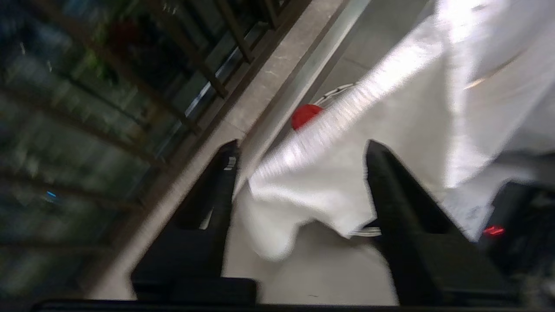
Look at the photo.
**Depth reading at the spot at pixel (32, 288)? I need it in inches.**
~25.9 inches

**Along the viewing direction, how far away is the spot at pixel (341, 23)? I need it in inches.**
~40.8 inches

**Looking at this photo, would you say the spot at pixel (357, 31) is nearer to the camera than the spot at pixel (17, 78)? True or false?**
false

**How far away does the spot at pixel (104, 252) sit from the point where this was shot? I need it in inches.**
~29.7 inches

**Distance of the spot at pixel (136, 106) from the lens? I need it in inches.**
~26.4 inches

